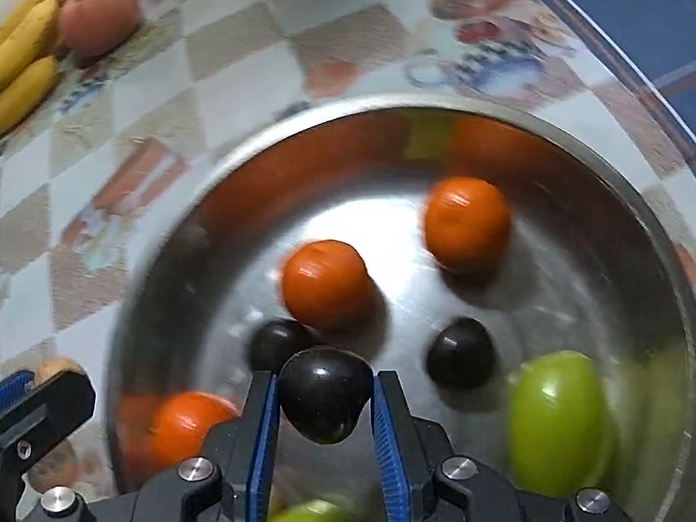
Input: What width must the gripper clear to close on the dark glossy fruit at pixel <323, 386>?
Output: Something like 0.024 metres.
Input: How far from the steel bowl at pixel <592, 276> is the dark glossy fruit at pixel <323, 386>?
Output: Just about 0.120 metres.
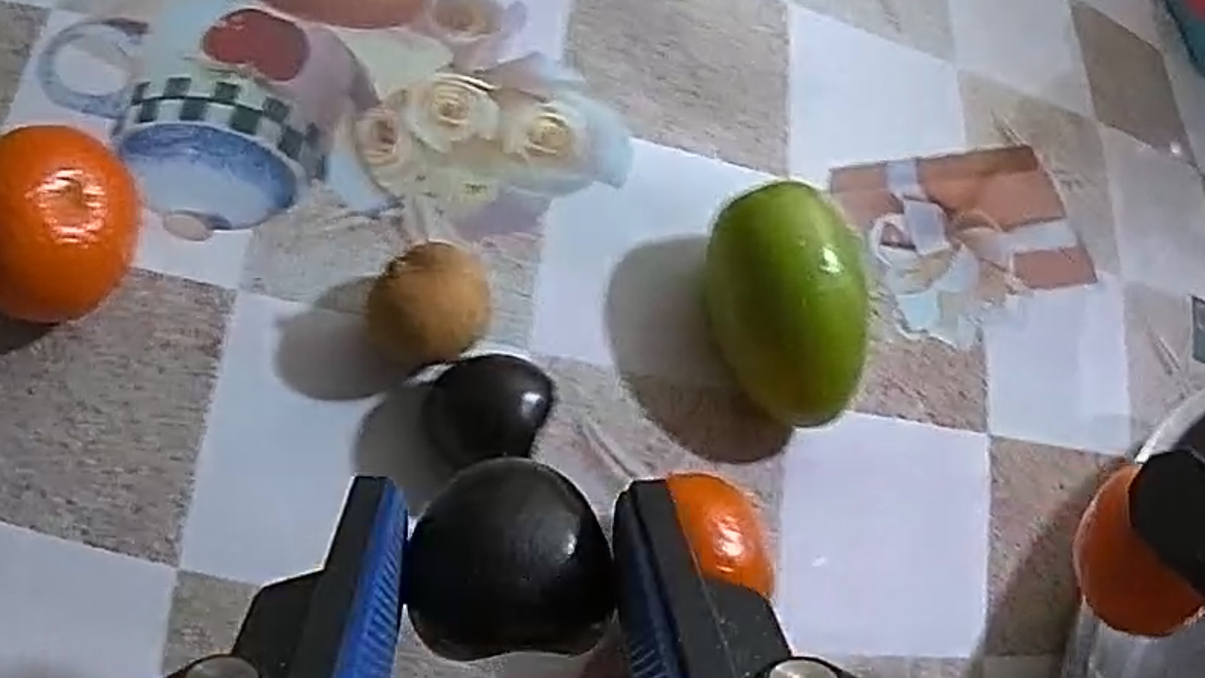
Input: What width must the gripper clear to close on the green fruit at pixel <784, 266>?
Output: Something like 0.038 metres.
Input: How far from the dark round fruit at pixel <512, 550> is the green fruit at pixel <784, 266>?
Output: Just about 0.111 metres.
